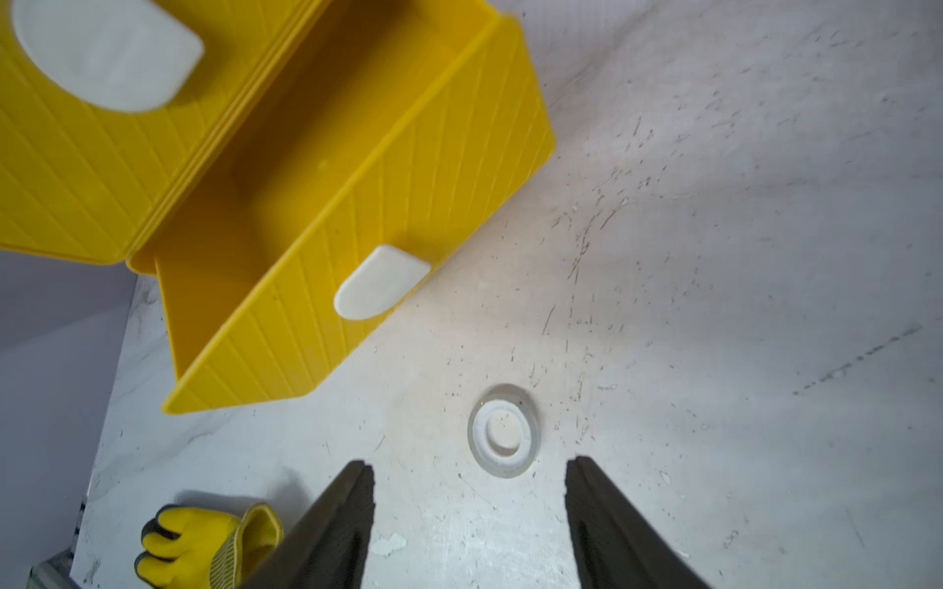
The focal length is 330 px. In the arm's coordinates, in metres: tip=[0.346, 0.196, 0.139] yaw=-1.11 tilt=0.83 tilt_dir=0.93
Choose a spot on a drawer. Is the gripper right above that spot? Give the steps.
Drawer: pixel (394, 136)
Spot straight below the gripper: (558, 426)
Gap right in the picture ~ -0.011 m
Gap up in the picture ~ 0.090 m
Picture right, in the arm's axes = (cos(yaw), sin(yaw)) = (cos(-1.11), sin(-1.11)) = (0.445, -0.896)
Picture up, in the arm's axes = (-sin(yaw), cos(yaw)) = (0.896, 0.445)
Move = gap right * picture right + gap up * picture up = -0.011 * (0.445, -0.896) + 0.090 * (0.896, 0.445) = (0.076, 0.050) m
New position = tip + move = (0.346, 0.196) + (0.076, 0.050) = (0.422, 0.246) m
Distance to move = sqrt(0.076**2 + 0.050**2) = 0.091 m
Lined up (within 0.02 m)? 0.091 >= 0.02, so no
